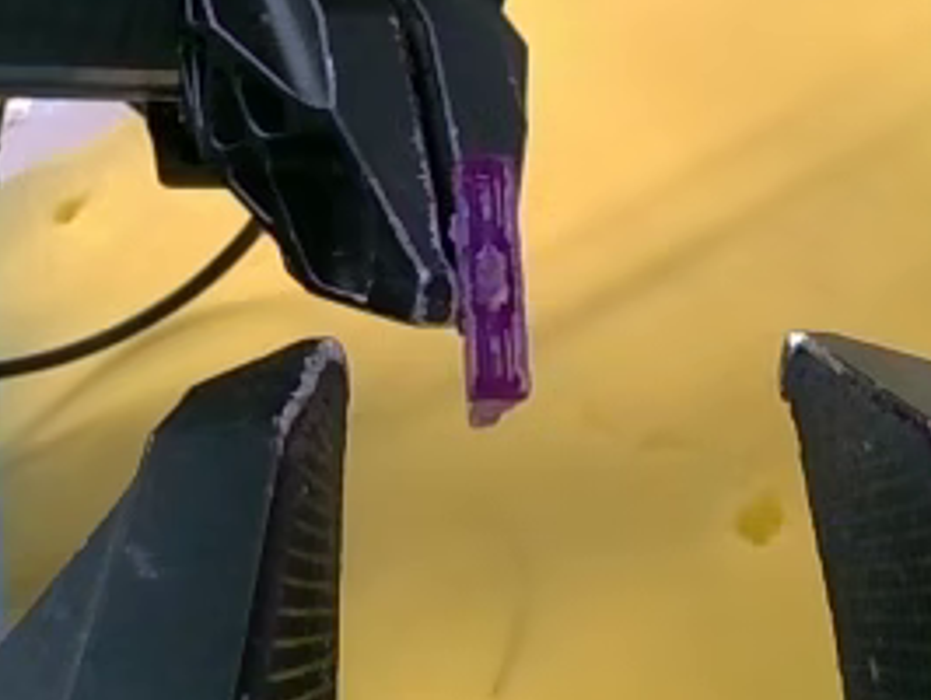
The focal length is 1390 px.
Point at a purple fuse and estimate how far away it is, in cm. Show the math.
Position in the image: (488, 183)
Opposite edges: (481, 157), (499, 419)
Size in the image = sqrt((499 - 481)^2 + (419 - 157)^2) = 263 px
Actual size: about 2.1 cm
Depth = focal length * actual size / size in the image = 1390 * 2.1 / 263 = 11.1 cm
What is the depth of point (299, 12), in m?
0.13
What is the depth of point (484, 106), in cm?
11.8
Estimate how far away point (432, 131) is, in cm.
11.6
